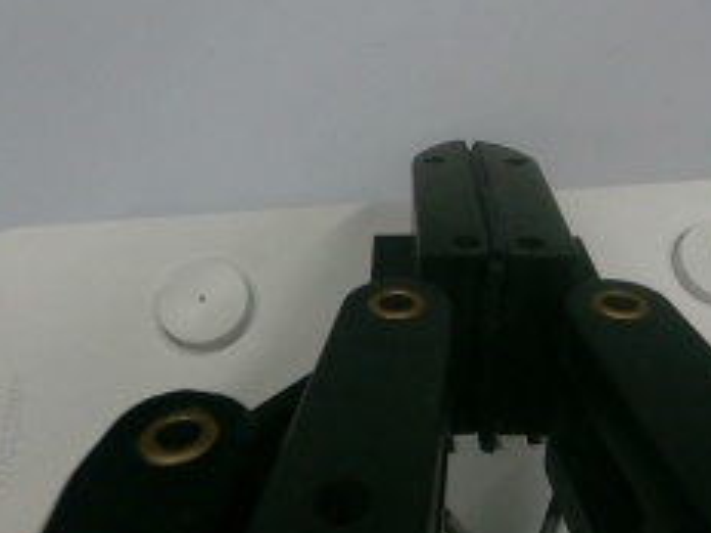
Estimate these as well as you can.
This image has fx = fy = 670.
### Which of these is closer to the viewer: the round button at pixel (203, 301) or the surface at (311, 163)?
The round button at pixel (203, 301).

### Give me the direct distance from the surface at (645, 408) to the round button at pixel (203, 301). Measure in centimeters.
7.0 centimeters.

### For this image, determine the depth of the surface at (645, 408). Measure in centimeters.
5.9 centimeters.

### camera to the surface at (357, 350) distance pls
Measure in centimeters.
6.8 centimeters.

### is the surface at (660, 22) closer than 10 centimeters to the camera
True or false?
False.

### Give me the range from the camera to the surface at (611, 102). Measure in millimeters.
158 millimeters.

